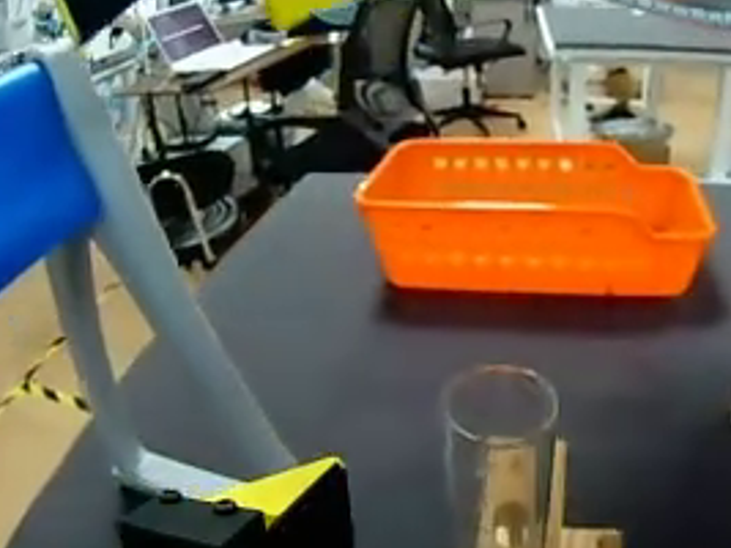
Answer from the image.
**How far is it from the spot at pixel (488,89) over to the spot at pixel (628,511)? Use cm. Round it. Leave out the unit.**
381

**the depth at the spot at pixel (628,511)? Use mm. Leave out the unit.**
283

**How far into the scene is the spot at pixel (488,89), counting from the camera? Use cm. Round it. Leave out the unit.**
376

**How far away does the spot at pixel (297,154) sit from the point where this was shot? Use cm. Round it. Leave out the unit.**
171

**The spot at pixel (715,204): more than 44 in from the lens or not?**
No.

